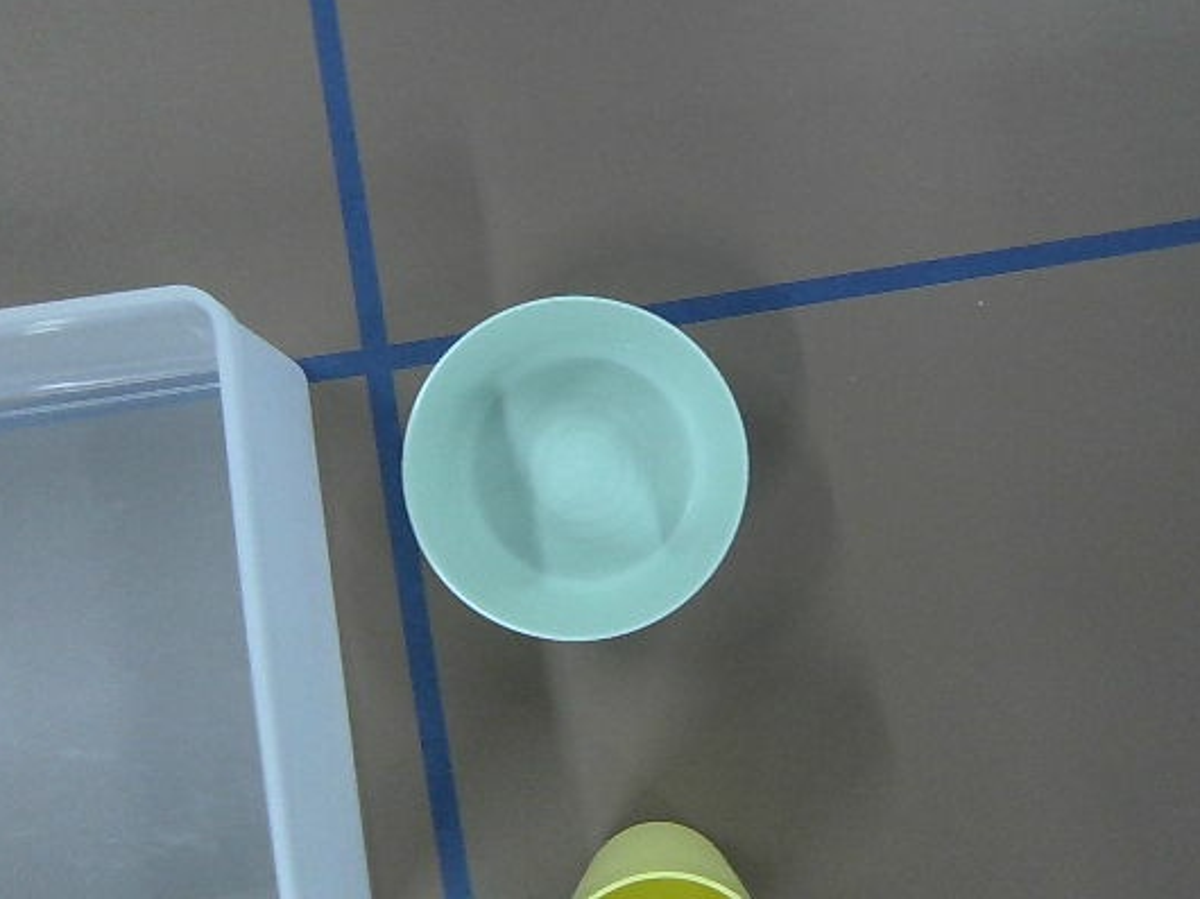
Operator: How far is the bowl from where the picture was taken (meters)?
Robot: 0.404
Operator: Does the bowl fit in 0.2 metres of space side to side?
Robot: Yep.
